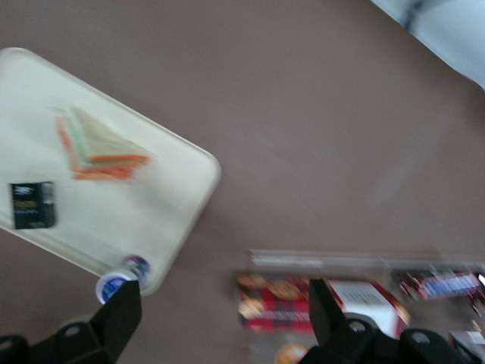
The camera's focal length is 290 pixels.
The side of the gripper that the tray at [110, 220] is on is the left.
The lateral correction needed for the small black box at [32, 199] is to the left.
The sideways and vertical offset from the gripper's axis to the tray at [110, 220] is 214 mm left and 50 mm down.
